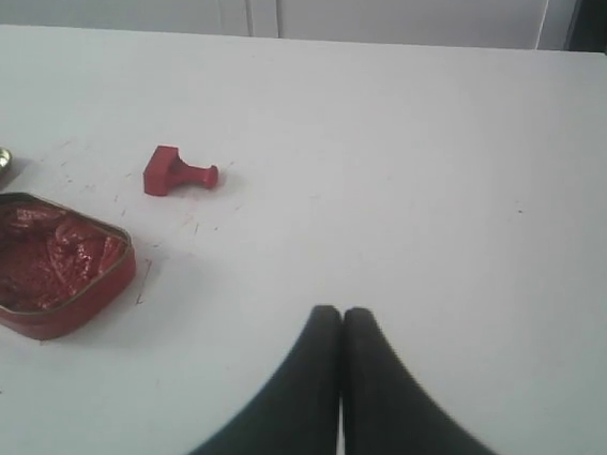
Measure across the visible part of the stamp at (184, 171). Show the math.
Physical span: about 5.6 cm
Edge pixels: (145, 171), (217, 171)
Apparent span = 217 - 145 = 72 px
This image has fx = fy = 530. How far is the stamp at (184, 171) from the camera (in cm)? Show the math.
Distance = focal length * physical span / apparent span = 530 * 5.6 / 72 = 41.2 cm
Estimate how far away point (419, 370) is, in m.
0.299
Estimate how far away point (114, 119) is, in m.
0.525
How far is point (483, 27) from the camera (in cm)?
90.1
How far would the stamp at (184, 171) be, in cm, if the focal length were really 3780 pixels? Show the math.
Distance = focal length * physical span / apparent span = 3780 * 5.6 / 72 = 294.0 cm
